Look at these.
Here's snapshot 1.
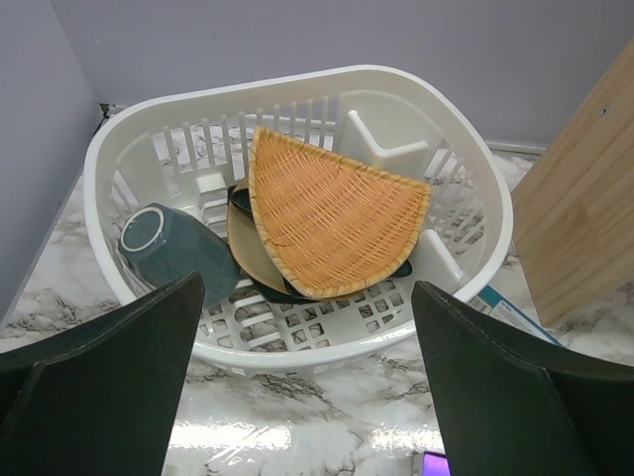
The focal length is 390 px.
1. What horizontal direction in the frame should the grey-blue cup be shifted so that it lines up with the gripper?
right
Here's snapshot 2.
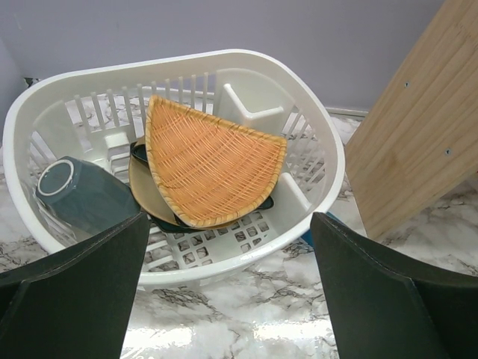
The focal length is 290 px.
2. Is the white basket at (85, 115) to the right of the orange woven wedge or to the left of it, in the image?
left
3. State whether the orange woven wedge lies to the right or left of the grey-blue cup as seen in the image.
right
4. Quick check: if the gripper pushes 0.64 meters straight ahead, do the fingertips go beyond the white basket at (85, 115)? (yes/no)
yes
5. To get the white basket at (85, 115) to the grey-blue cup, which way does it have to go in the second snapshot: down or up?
down
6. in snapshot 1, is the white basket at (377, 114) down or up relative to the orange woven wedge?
up
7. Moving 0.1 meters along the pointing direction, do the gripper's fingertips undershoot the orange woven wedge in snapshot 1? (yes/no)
yes
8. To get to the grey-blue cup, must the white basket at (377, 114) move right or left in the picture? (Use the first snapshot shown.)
left
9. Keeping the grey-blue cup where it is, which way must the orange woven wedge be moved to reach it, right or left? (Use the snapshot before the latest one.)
left
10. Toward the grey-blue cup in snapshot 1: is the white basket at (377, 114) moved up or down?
down
